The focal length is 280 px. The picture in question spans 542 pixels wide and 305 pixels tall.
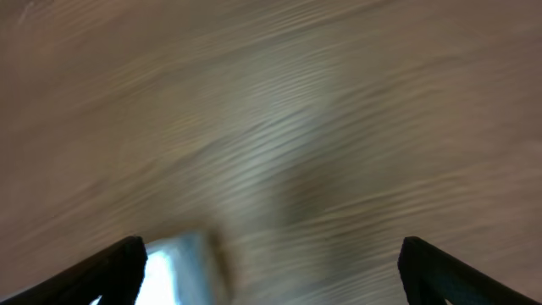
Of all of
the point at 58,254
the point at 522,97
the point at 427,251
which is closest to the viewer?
the point at 427,251

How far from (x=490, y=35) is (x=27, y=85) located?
1.828 ft

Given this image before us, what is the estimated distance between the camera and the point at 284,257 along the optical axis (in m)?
0.32

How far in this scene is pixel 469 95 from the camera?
301 mm

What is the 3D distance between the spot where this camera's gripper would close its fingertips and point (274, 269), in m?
0.25

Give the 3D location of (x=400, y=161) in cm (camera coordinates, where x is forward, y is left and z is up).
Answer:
(30.8, -14.8, -1.1)

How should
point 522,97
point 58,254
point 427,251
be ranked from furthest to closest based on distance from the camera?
point 58,254 → point 522,97 → point 427,251

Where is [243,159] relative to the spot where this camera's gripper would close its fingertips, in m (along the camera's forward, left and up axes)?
(0.229, 0.029, 0.025)

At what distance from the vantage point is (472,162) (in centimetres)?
30.1

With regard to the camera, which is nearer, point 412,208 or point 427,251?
point 427,251

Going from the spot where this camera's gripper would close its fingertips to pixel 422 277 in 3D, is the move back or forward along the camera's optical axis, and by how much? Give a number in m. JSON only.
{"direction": "back", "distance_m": 0.018}

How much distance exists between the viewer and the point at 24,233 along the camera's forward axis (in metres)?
0.35

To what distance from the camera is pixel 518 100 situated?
0.30 m

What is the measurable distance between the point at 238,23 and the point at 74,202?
0.30 m

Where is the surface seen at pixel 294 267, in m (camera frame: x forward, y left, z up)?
(0.318, -0.030, -0.134)

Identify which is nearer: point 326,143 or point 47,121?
point 326,143

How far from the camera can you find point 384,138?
309mm

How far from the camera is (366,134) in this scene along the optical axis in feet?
1.02

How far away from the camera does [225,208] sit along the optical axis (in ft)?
1.07

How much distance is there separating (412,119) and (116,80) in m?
0.35

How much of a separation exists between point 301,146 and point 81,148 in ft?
0.90

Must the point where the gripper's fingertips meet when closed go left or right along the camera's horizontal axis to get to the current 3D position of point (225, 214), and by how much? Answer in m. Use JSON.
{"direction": "left", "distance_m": 0.050}

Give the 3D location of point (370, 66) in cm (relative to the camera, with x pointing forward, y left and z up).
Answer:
(31.1, -11.6, 9.6)

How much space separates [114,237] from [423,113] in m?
0.40

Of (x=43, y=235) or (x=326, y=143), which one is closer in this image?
(x=326, y=143)

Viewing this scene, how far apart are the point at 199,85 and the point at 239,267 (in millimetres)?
221

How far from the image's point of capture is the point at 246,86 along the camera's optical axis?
32.4 cm
